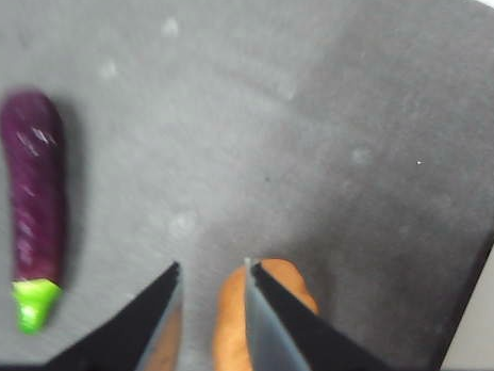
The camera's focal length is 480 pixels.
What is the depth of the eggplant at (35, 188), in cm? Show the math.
True span ≈ 15.8 cm
Opposite edges: (27, 88), (47, 313)
Apparent span = sqrt((47 - 27)^2 + (313 - 88)^2) = 226 px
Distance = focal length * true span / apparent span = 480 * 15.8 / 226 = 33.6 cm
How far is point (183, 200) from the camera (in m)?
0.354
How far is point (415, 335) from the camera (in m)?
0.320
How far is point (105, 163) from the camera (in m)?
0.363
